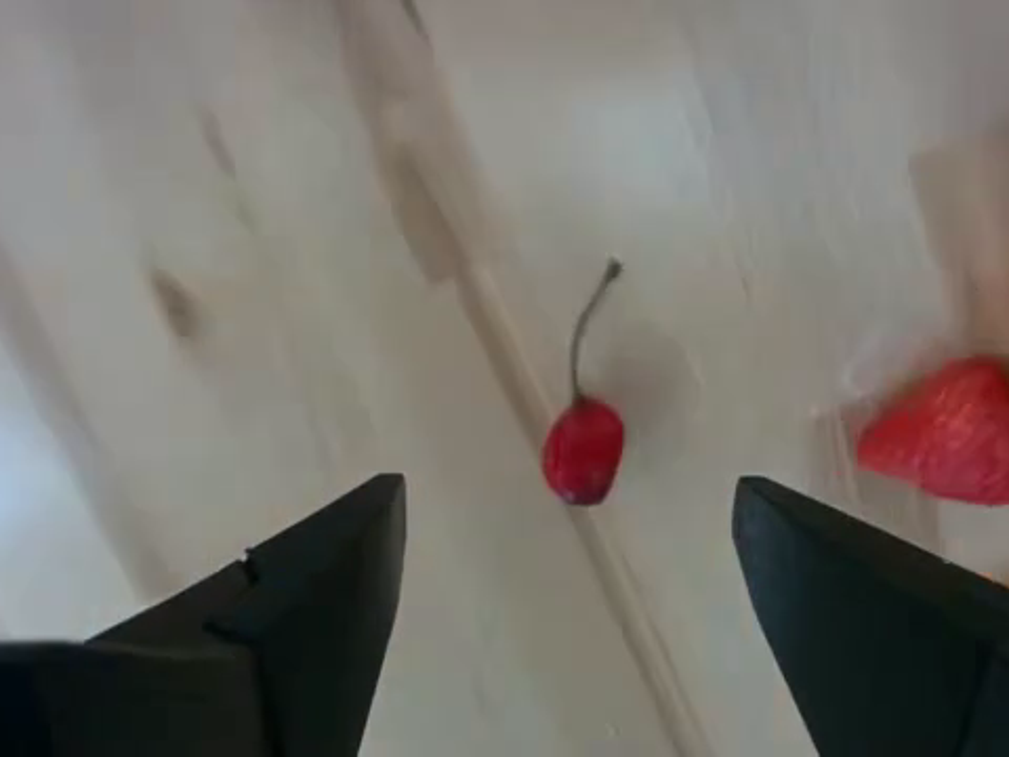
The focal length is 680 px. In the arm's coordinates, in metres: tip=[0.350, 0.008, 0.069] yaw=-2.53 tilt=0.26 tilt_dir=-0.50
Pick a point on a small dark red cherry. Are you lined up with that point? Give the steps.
Small dark red cherry: at (583, 446)
Where the gripper would land: (580, 442)
Offset right in the image: about 0.000 m
Offset up in the image: about -0.001 m
Image right, in the arm's axes = (cos(yaw), sin(yaw)) = (cos(-2.53), sin(-2.53)) = (-0.819, -0.574)
Image up, in the arm's axes = (-sin(yaw), cos(yaw)) = (0.574, -0.819)
Move = offset right * image right + offset up * image up = 0.000 * (-0.819, -0.574) + (-0.001) * (0.574, -0.819) = (-0.001, 0.001) m
Target = tip + move = (0.350, 0.008) + (-0.001, 0.001) = (0.349, 0.009) m
Length of the move = sqrt((-0.001)^2 + 0.001^2) = 0.001 m
Lined up (within 0.02 m)? 0.001 < 0.02, so yes
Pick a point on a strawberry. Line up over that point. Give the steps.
Strawberry: at (972, 430)
Where the gripper would land: (580, 442)
Offset right in the image: about 0.079 m
Offset up in the image: about 0.006 m
Image right, in the arm's axes = (cos(yaw), sin(yaw)) = (cos(-2.53), sin(-2.53)) = (-0.819, -0.574)
Image up, in the arm's axes = (-sin(yaw), cos(yaw)) = (0.574, -0.819)
Move = offset right * image right + offset up * image up = 0.079 * (-0.819, -0.574) + 0.006 * (0.574, -0.819) = (-0.061, -0.050) m
Target = tip + move = (0.350, 0.008) + (-0.061, -0.050) = (0.289, -0.042) m
Length of the move = sqrt((-0.061)^2 + (-0.050)^2) = 0.079 m
Already lined up (within 0.02 m)? 0.079 >= 0.02, so no
